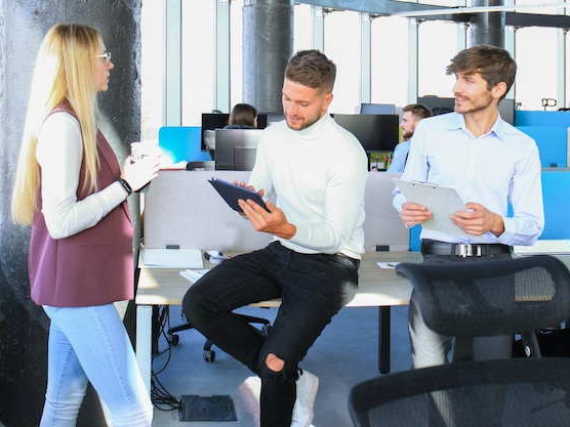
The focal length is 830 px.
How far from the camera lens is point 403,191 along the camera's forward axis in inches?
106

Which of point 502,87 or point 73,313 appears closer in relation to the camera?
point 73,313

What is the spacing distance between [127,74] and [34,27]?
41 centimetres

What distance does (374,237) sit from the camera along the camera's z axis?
3.75 meters

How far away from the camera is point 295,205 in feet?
9.16

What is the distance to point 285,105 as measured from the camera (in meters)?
2.82

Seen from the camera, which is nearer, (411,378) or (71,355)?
(411,378)

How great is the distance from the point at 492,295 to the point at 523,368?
139mm

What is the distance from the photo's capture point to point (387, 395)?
1.36 m

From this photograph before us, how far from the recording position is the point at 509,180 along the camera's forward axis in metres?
2.78

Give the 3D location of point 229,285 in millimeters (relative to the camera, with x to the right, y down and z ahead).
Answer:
(-189, 243, 2793)

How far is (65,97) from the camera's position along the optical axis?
214 cm

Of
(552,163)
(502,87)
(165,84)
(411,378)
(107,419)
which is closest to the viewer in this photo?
(411,378)

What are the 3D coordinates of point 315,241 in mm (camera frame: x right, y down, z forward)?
(95, 87, 2581)

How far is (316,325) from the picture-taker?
2646mm

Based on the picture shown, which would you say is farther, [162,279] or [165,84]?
[165,84]

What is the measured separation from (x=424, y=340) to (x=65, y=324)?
94cm

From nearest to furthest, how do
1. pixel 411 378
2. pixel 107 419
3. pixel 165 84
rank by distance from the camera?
1. pixel 411 378
2. pixel 107 419
3. pixel 165 84

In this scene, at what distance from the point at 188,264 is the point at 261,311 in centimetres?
207

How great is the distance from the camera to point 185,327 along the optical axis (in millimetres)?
4542

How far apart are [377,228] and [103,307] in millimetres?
1826

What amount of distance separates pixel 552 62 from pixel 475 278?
56.4ft

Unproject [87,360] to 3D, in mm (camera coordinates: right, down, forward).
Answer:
(-517, 387, 2157)
